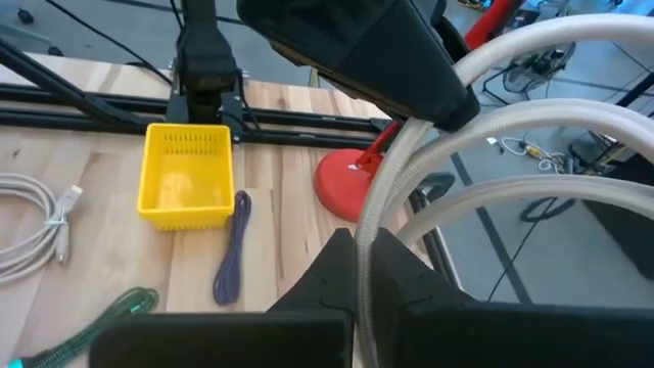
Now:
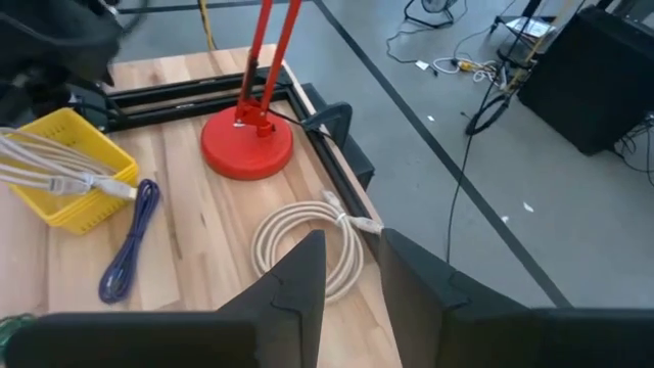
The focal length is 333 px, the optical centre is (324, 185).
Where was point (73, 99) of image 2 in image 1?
[221, 108]
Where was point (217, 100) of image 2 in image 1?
[334, 138]
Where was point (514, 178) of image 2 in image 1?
[562, 278]
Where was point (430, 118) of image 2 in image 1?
hidden
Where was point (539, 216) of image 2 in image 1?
hidden
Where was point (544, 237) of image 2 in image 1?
hidden
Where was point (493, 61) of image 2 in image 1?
[561, 154]
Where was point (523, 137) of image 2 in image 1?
[580, 239]
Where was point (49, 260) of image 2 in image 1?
[174, 245]
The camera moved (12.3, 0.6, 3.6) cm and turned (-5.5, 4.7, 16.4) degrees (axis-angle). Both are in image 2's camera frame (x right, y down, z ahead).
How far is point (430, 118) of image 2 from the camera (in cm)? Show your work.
Same point in image 1: hidden, so can't triangulate
Depth ≈ 198.3 cm
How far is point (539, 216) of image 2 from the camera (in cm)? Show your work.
Same point in image 1: hidden, so can't triangulate
Depth ≈ 165.2 cm
